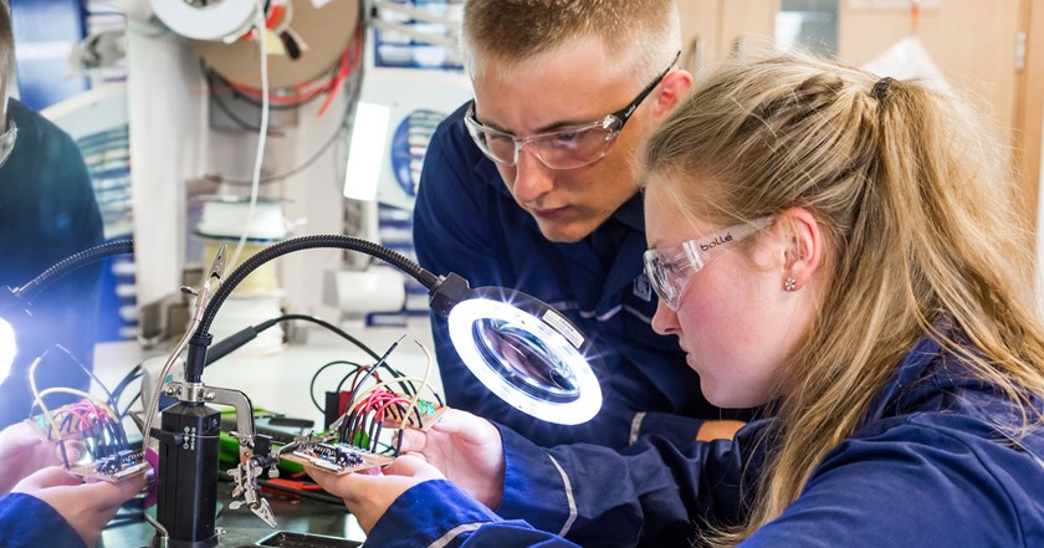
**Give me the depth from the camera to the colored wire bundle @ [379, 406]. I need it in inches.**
40 in

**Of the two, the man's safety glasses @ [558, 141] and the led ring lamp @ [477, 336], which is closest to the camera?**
The led ring lamp

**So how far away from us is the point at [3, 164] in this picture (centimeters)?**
101 cm

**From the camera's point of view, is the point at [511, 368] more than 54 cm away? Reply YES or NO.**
YES

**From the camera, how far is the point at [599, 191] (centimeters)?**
126 cm

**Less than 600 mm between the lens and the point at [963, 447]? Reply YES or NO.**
NO

